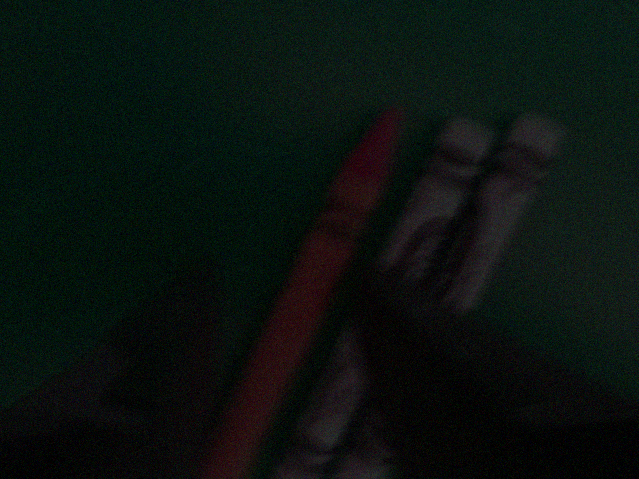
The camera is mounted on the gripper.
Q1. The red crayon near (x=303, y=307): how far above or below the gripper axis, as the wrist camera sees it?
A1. 0.4 centimeters down

